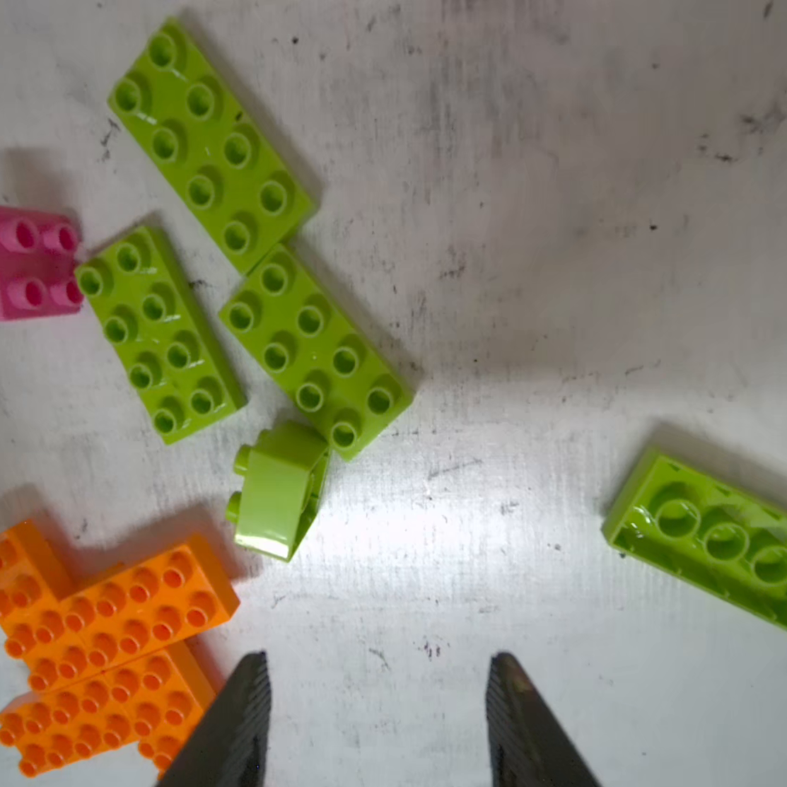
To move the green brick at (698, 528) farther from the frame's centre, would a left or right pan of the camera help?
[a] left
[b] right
a
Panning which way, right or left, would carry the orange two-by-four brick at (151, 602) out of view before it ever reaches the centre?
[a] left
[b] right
b
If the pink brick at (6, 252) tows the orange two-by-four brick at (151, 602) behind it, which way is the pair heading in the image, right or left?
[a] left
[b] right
a
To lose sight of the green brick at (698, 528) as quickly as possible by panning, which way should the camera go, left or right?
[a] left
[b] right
a
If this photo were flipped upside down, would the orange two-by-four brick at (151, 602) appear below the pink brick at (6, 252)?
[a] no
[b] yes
a
